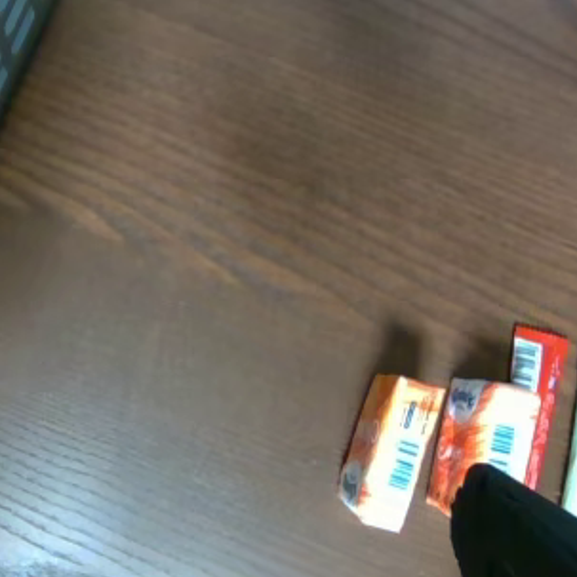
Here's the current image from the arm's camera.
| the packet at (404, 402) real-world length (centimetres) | 7.3 |
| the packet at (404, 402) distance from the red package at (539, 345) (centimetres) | 11.2 |
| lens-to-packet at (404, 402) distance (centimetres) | 30.8 |
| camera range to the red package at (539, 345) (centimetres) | 36.0 |
